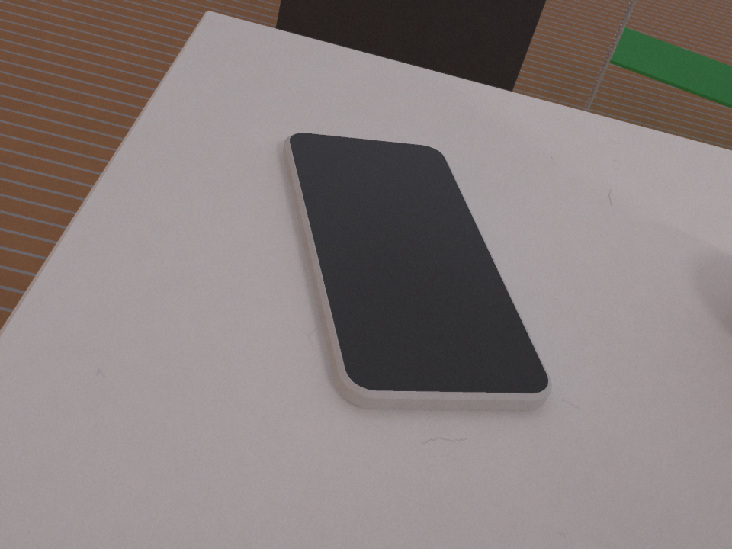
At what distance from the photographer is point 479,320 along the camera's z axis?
0.330m

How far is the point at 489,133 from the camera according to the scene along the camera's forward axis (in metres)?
0.465

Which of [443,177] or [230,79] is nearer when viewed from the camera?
[443,177]

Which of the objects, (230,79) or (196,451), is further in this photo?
(230,79)

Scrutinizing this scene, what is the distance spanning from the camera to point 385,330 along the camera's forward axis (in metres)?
0.313

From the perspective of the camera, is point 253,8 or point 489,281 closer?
point 489,281

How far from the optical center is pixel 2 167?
5.573 ft

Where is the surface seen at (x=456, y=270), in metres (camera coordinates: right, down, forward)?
(0.035, -0.002, 0.351)

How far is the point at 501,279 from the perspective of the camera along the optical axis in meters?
0.353

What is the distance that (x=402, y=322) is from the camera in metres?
0.319

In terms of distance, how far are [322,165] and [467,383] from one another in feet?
0.431

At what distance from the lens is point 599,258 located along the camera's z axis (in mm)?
397

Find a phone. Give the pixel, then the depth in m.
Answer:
[407,280], 0.338 m

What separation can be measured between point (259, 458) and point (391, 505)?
0.137 ft

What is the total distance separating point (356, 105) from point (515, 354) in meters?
0.186

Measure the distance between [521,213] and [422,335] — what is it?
0.119m

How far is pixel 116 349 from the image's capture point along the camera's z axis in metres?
0.288

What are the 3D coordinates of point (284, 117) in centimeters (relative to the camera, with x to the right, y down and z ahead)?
(-3.9, -7.5, 42.8)
